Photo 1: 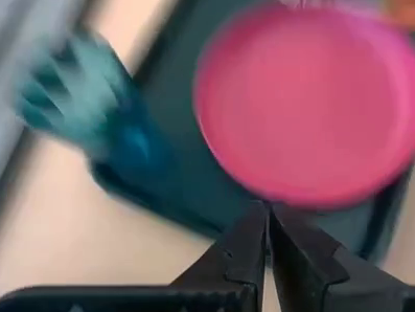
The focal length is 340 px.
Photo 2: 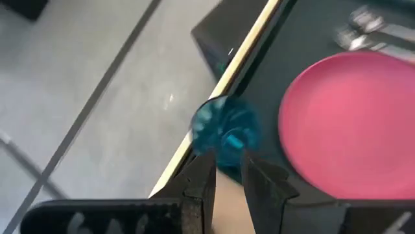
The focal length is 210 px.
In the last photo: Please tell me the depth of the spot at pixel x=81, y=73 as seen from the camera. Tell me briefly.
About 1810 mm.

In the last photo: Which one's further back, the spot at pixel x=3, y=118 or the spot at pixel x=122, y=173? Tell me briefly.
The spot at pixel x=3, y=118 sits farther back.

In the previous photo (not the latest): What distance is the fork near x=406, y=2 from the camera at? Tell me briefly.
It's about 444 mm away.

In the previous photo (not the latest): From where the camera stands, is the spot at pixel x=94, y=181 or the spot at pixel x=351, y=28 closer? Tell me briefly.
The spot at pixel x=351, y=28 is closer.

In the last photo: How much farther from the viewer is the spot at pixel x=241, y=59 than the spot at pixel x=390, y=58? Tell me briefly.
It's 113 mm farther away.

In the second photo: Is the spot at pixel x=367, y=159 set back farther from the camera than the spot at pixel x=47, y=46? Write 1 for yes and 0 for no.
0

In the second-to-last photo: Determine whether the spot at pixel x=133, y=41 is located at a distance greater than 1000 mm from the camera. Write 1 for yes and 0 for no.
0

